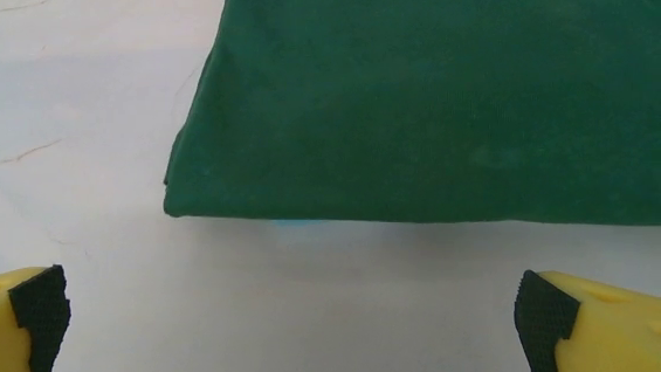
gripper lateral delta to the green cloth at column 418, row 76	right by 5.6 centimetres
